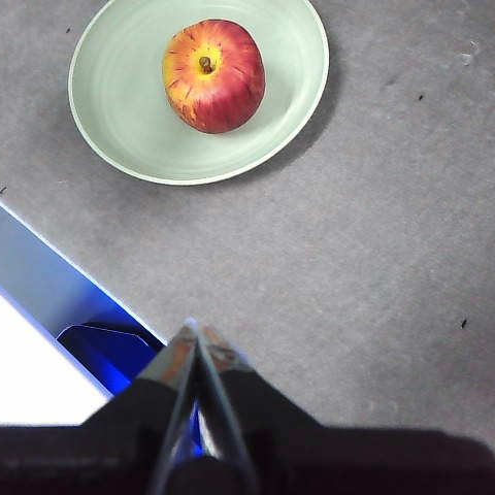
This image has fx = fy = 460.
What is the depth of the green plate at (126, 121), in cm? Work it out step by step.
Actual size ~ 19.1 cm
Edge pixels: (69, 92), (322, 92)
Size in the image = 322 - 69 = 253 px
Depth = focal length * actual size / size in the image = 460 * 19.1 / 253 = 34.7 cm
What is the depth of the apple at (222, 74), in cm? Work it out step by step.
Actual size ~ 6.7 cm
Edge pixels: (164, 86), (262, 66)
Size in the image = sqrt((262 - 164)**2 + (86 - 66)**2) = 100 px
Depth = focal length * actual size / size in the image = 460 * 6.7 / 100 = 30.8 cm
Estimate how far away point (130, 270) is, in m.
0.338
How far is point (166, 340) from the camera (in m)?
0.319
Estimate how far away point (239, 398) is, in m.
0.089
